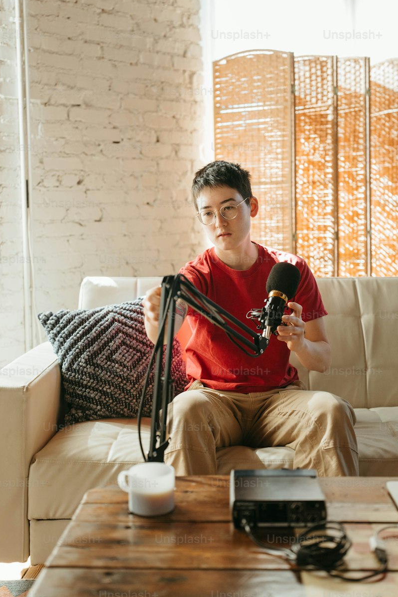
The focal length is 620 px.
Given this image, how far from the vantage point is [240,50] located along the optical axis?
12.0 feet

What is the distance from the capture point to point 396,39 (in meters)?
3.85

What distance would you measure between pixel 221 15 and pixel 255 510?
3246 mm

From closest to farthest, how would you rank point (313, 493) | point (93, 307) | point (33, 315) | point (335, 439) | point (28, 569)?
point (313, 493)
point (335, 439)
point (28, 569)
point (93, 307)
point (33, 315)

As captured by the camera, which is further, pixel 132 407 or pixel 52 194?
pixel 52 194

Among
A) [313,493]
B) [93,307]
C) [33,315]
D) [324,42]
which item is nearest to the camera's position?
[313,493]

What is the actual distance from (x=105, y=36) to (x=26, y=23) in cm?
42

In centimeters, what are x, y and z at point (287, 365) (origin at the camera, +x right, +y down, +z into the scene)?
(28, 21, 195)

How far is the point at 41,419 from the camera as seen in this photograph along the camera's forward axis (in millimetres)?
1822

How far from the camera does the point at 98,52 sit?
3.10m

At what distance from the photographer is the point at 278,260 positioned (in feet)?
6.49

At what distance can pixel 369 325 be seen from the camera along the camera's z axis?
2250mm

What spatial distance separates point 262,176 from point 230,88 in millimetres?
493

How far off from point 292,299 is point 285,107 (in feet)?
5.17

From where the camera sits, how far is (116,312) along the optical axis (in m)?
2.13

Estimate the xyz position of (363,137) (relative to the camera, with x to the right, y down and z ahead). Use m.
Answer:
(0.89, -0.87, 3.29)

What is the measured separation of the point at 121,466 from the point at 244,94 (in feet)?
7.09

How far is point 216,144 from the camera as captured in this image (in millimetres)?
3243

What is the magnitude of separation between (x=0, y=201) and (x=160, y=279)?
1.01 m

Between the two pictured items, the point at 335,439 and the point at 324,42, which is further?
the point at 324,42

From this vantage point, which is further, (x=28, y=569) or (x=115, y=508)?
(x=28, y=569)

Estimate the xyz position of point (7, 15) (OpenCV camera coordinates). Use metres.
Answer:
(-0.90, -1.32, 2.85)

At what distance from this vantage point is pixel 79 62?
305 cm
